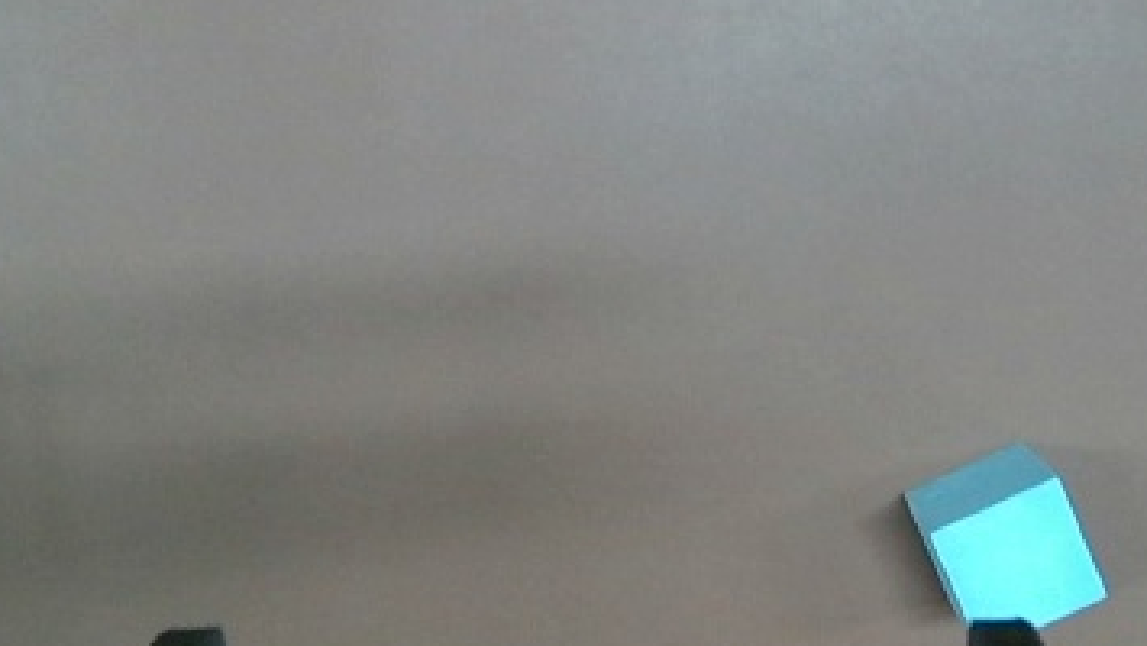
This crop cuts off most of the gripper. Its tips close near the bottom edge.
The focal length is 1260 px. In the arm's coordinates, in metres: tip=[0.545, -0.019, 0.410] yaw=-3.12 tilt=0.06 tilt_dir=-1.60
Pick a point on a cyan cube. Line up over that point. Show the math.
Cyan cube: at (996, 524)
Going straight down, the gripper lands at: (652, 259)
Gap right in the picture ~ 0.147 m
Gap up in the picture ~ -0.110 m
Picture right, in the arm's axes = (cos(yaw), sin(yaw)) = (cos(-3.12), sin(-3.12)) = (-1.000, -0.022)
Picture up, in the arm's axes = (-sin(yaw), cos(yaw)) = (0.022, -1.000)
Move = gap right * picture right + gap up * picture up = 0.147 * (-1.000, -0.022) + (-0.110) * (0.022, -1.000) = (-0.149, 0.107) m
Target = tip + move = (0.545, -0.019) + (-0.149, 0.107) = (0.396, 0.088) m
Distance to move = sqrt((-0.149)**2 + 0.107**2) = 0.183 m
Lined up already (within 0.02 m)? 0.183 >= 0.02, so no
